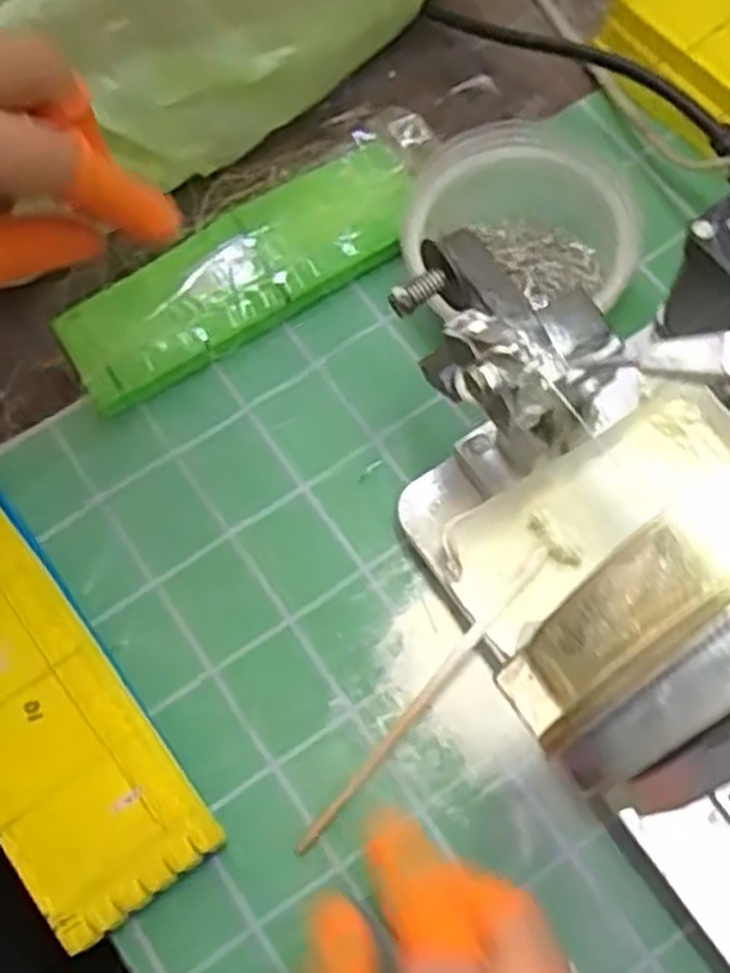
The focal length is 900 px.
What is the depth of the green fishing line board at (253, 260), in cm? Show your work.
Edge pixels: (74, 370), (411, 177)
True span ≈ 18.0 cm
Span in pixels = √((411 − 74)² + (370 − 177)²) = 388 px
Depth = focal length × true span / span in pixels = 900 × 18.0 / 388 = 41.8 cm
